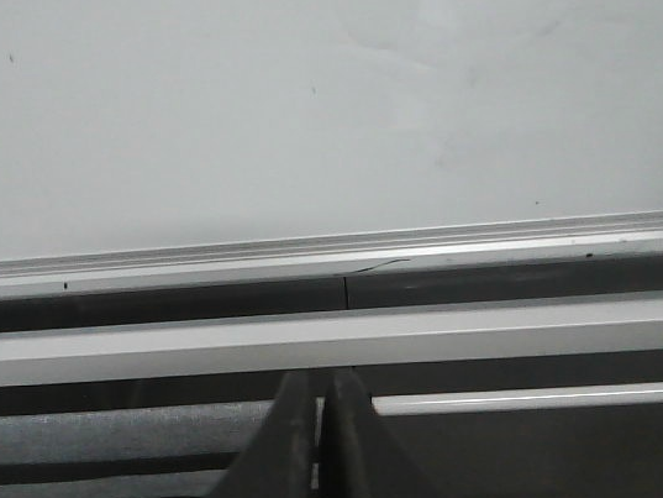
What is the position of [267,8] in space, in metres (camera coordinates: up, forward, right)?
(0.079, 0.200, -0.021)

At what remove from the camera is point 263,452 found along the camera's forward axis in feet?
0.269

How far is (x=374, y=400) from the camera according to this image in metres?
0.322

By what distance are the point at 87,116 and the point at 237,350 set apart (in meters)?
0.124

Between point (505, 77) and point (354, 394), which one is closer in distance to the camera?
point (354, 394)

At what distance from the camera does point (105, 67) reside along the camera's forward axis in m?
0.211

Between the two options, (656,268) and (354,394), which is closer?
(354,394)

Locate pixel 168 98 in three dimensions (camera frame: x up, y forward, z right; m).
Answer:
(0.054, 0.218, -0.059)

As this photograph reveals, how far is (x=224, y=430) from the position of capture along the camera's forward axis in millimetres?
327

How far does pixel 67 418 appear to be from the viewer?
1.058ft

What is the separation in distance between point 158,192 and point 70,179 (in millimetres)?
34

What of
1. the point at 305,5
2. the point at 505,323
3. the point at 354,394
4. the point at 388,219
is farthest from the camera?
the point at 505,323

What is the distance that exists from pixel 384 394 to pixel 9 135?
212 mm

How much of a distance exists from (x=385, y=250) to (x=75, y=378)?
16.6cm

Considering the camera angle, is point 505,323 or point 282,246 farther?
point 505,323

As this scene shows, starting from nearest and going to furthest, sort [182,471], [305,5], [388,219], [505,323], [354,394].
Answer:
[354,394] → [305,5] → [388,219] → [505,323] → [182,471]

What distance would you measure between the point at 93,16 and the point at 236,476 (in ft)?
0.580

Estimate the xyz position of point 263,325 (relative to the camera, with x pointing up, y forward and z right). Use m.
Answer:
(-0.036, 0.287, -0.032)

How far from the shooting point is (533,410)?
32.6 centimetres

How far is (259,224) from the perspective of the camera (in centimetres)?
25.1

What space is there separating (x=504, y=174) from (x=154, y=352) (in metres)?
0.176

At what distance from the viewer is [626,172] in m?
0.235

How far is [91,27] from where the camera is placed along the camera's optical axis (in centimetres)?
20.3
